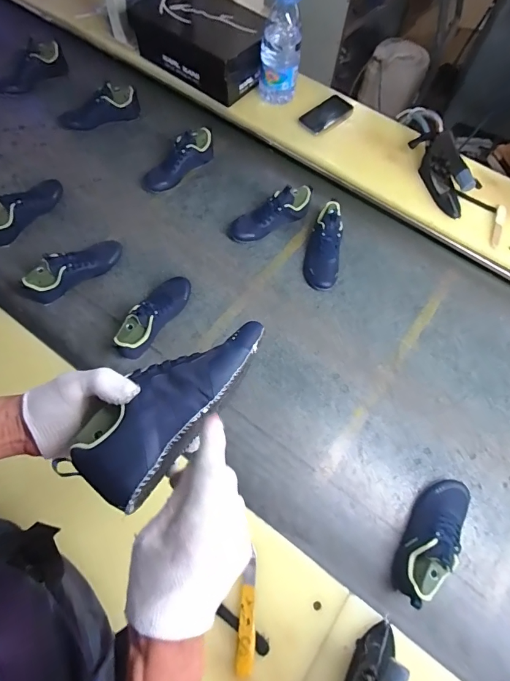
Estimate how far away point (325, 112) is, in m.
1.02
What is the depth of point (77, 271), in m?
0.79
